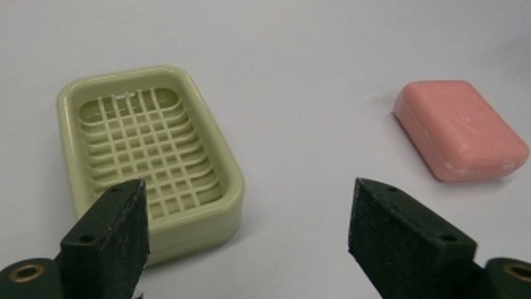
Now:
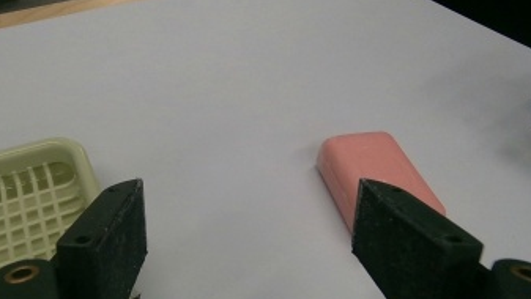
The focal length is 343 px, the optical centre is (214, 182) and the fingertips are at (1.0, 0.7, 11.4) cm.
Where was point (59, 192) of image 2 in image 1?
[165, 114]
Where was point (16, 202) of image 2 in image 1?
[129, 118]
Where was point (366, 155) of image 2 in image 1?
[447, 100]
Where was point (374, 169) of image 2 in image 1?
[456, 114]
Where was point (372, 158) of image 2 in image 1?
[454, 104]
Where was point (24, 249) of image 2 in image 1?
[141, 156]
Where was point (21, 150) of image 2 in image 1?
[134, 73]
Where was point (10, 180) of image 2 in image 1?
[122, 99]
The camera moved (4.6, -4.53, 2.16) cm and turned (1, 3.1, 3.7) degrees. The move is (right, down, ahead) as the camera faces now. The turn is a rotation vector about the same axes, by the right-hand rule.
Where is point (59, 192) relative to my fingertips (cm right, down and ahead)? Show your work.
Match in image 1: (165, 114)
Lens distortion: small
With the camera's turn undone = (165, 114) rotated by (-1, -3.1, -3.7) degrees = (142, 123)
Shift in x = 142 - 59 = 83 px
Pixels from centre = 142 - 214 = -72 px
Depth = (focal length * move right - pixels from centre * move ahead) / shift = (343 * 4.6 - (-72) * 2.16) / 83 = (1577.8 - (-155.52)) / 83 = 1733.32 / 83 = 20.9 cm
Right of the camera = (x - centre x) * depth / focal length = (59 - 214) * 20.9 / 343 = -9.4 cm
Down from the camera = (y - centre y) * depth / focal length = (192 - 182) * 20.9 / 343 = 0.6 cm
Offset = (right, down, depth) - fingertips = (-9.4, 0.6, 20.9) - (1.0, 0.7, 11.4) = (-10.4, -0.1, 9.5) cm
Between the fingers? no
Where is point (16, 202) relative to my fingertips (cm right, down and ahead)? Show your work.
Match in image 1: (129, 118)
Lens distortion: small
With the camera's turn undone = (129, 118) rotated by (-1, -3.1, -3.7) degrees = (105, 130)
Shift in x = 105 - 16 = 89 px
Pixels from centre = 105 - 214 = -109 px
Depth = (focal length * move right - pixels from centre * move ahead) / shift = (343 * 4.6 - (-109) * 2.16) / 89 = (1577.8 - (-235.44)) / 89 = 1813.24 / 89 = 20.4 cm
Right of the camera = (x - centre x) * depth / focal length = (16 - 214) * 20.4 / 343 = -11.8 cm
Down from the camera = (y - centre y) * depth / focal length = (202 - 182) * 20.4 / 343 = 1.2 cm
Offset = (right, down, depth) - fingertips = (-11.8, 1.2, 20.4) - (1.0, 0.7, 11.4) = (-12.8, 0.5, 9.0) cm
Between the fingers? no
